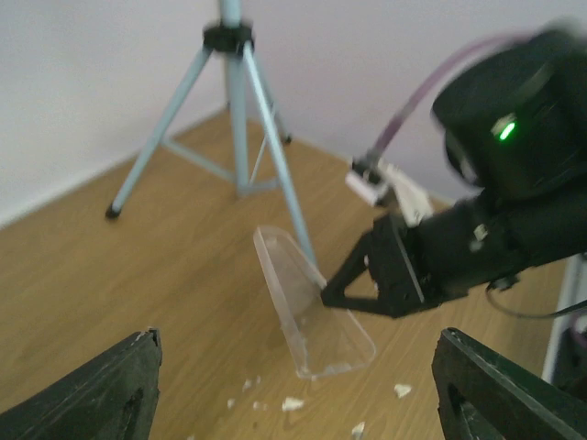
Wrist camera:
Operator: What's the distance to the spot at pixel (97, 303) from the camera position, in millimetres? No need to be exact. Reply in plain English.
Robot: The distance from the camera to the spot at pixel (97, 303) is 447mm.
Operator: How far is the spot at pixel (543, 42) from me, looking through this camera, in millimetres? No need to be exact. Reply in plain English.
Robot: In camera coordinates, the spot at pixel (543, 42) has a depth of 168mm.
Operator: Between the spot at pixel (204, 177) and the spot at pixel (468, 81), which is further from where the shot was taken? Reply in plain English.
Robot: Of the spot at pixel (468, 81) and the spot at pixel (204, 177), the camera is farther from the spot at pixel (204, 177).
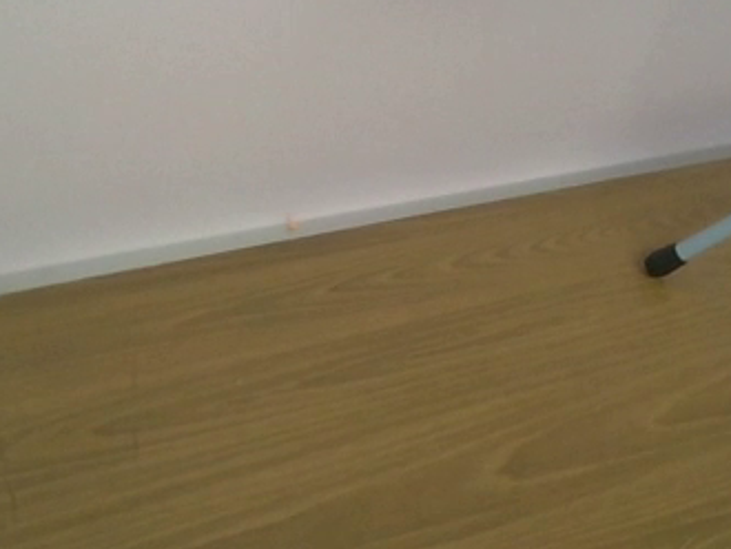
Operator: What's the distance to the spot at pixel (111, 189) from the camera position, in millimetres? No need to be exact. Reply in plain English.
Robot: The distance from the camera to the spot at pixel (111, 189) is 569mm.
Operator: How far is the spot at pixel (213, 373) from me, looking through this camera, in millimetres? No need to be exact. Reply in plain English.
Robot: In camera coordinates, the spot at pixel (213, 373) has a depth of 509mm.
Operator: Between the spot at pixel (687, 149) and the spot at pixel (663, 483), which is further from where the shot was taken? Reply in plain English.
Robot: Of the spot at pixel (663, 483) and the spot at pixel (687, 149), the camera is farther from the spot at pixel (687, 149).
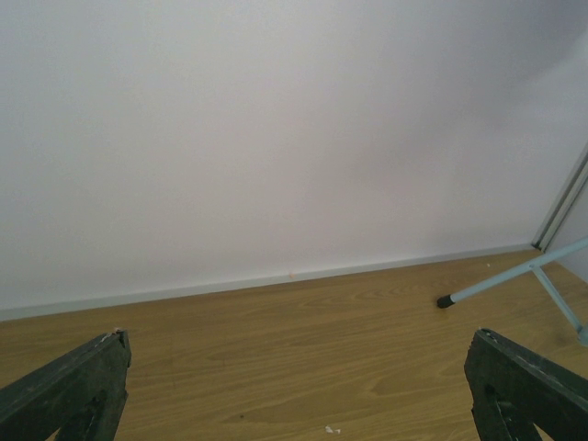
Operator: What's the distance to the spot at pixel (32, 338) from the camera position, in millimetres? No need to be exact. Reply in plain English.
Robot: The distance from the camera to the spot at pixel (32, 338) is 474mm.
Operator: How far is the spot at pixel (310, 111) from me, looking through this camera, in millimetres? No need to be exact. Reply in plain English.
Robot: In camera coordinates, the spot at pixel (310, 111) has a depth of 515mm.
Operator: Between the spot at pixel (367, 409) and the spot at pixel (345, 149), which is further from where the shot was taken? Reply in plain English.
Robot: Of the spot at pixel (345, 149) and the spot at pixel (367, 409), the camera is farther from the spot at pixel (345, 149).
